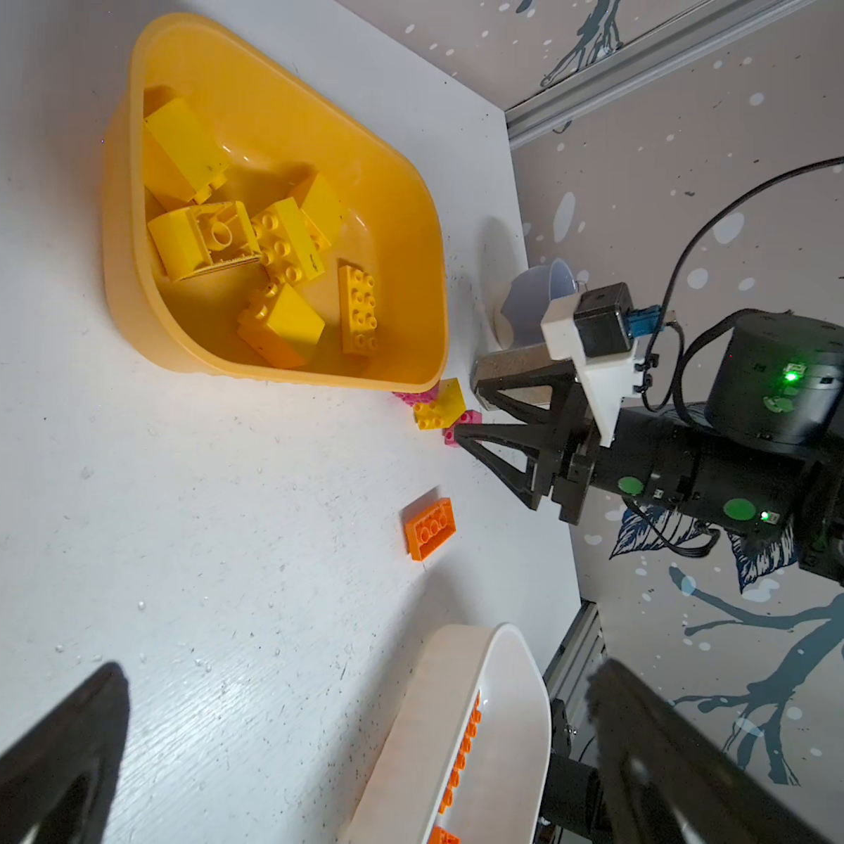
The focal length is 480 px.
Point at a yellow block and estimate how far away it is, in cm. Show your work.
Pixel: (278, 321)
Opposite edges: (259, 353), (305, 300)
Size in the image = √((305 - 259)² + (353 - 300)²) = 70 px
Real size ≈ 4.3 cm
Distance = focal length · real size / size in the image = 480 · 4.3 / 70 = 29.5 cm
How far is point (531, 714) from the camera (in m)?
0.457
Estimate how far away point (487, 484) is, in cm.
53.9
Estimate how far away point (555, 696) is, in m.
0.622
